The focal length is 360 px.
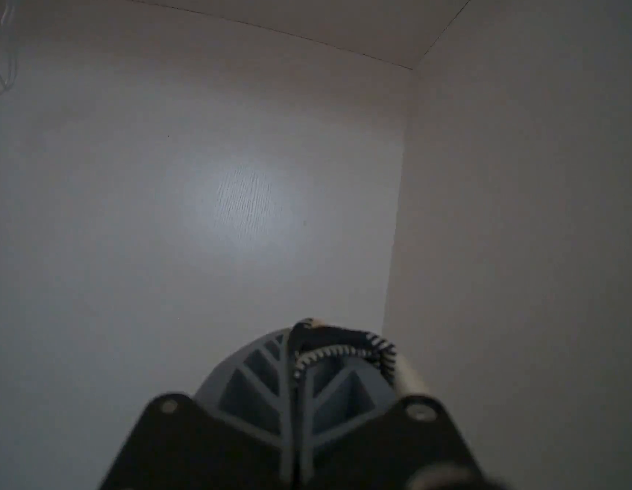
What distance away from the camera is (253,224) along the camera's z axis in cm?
44.4

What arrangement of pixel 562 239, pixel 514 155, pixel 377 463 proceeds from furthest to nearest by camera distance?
1. pixel 514 155
2. pixel 562 239
3. pixel 377 463

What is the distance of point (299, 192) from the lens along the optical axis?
1.518ft

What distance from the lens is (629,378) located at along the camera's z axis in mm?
159

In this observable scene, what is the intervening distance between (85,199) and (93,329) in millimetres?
156

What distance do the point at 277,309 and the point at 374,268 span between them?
0.138 meters

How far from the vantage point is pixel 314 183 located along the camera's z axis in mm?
469

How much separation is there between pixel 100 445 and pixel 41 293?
0.191 m

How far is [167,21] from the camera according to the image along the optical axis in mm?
450

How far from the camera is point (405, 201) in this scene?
475 millimetres

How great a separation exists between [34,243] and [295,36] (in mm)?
442

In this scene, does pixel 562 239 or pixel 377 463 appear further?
pixel 562 239

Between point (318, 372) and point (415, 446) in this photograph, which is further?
point (318, 372)

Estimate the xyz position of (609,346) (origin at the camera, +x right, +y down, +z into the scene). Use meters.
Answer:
(0.161, 0.056, 0.176)

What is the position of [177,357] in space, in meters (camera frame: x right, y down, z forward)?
(-0.162, 0.132, 0.405)

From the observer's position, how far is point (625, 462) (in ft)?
0.478

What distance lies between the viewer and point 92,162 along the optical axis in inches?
16.06

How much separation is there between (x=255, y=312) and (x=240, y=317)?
0.064 feet

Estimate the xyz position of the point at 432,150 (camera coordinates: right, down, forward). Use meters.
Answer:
(0.141, -0.114, 0.424)

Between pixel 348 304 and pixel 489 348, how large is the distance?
208mm

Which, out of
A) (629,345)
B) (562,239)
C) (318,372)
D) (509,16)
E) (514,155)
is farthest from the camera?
(509,16)

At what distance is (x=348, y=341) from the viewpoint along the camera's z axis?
111mm

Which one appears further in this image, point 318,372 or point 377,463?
point 318,372
